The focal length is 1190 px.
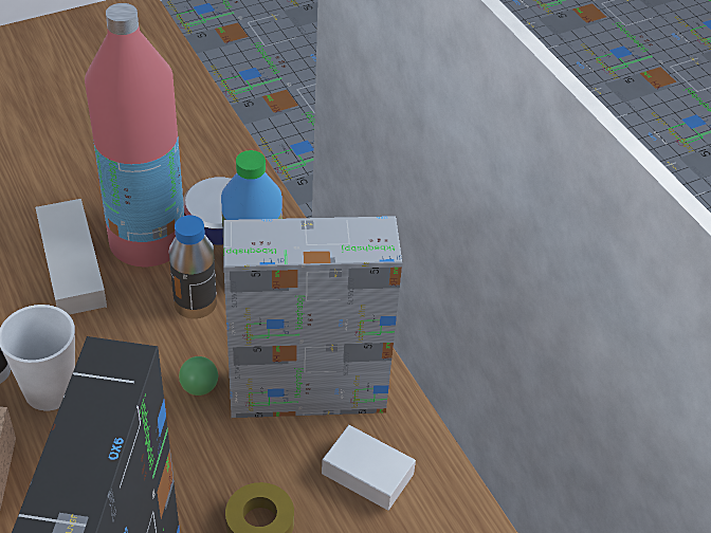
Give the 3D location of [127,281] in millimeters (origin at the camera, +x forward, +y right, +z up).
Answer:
(1321, -253, -17)

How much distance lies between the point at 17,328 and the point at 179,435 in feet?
0.628

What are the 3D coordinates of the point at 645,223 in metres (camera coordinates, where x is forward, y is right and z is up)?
(1.269, 0.307, 0.045)

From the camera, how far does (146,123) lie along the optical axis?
119.1 centimetres

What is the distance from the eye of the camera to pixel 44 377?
1147mm

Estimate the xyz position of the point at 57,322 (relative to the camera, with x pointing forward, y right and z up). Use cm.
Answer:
(118.0, -29.5, -5.5)

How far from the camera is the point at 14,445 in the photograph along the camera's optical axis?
3.826 feet

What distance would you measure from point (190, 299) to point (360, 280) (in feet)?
0.886

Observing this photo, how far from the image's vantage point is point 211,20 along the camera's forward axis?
270.8 centimetres

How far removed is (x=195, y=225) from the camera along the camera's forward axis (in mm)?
1218

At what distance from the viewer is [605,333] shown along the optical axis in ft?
4.634

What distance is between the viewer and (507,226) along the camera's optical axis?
1.552 metres

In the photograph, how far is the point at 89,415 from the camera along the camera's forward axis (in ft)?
2.838

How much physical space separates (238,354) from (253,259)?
124mm

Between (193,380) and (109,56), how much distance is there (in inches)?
12.94

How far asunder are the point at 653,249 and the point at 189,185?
54.5 cm

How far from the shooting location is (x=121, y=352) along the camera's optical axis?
906 mm
